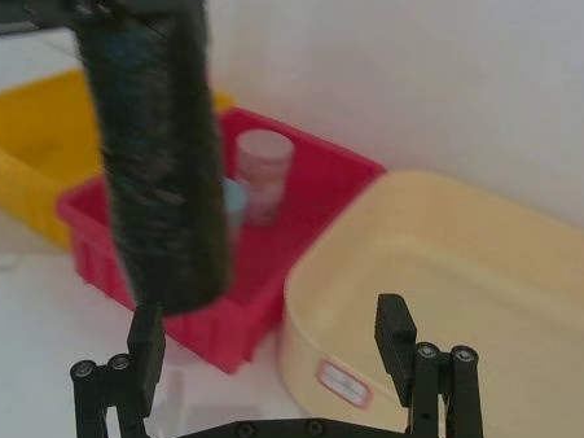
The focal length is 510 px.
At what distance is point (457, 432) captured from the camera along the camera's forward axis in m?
0.134

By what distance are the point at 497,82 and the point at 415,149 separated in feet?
0.327

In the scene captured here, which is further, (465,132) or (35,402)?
(465,132)

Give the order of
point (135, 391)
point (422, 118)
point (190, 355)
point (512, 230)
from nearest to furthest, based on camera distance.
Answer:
point (135, 391) < point (190, 355) < point (512, 230) < point (422, 118)

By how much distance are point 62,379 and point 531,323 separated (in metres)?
0.369

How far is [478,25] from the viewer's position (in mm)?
434

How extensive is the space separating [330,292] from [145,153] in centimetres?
27.0

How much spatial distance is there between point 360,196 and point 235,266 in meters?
0.120

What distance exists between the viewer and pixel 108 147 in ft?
0.572

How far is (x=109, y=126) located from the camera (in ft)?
0.559

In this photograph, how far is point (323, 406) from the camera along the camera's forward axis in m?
0.318

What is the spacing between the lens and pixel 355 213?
0.407 meters

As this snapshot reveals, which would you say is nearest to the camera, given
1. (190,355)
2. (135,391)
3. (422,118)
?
(135,391)

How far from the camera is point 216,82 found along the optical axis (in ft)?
1.994

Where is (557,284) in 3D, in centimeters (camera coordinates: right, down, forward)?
(22.4, 5.5, 45.0)

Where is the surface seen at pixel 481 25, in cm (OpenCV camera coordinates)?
(15.7, -16.2, 43.3)

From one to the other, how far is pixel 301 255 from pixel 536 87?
25.0 cm

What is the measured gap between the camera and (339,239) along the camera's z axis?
0.394 metres

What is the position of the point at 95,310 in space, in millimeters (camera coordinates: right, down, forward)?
(-148, 68, 372)

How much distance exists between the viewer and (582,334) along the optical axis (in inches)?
17.29

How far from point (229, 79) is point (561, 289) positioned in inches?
15.88

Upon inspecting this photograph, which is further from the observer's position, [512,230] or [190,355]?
[512,230]

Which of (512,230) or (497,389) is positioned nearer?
(497,389)
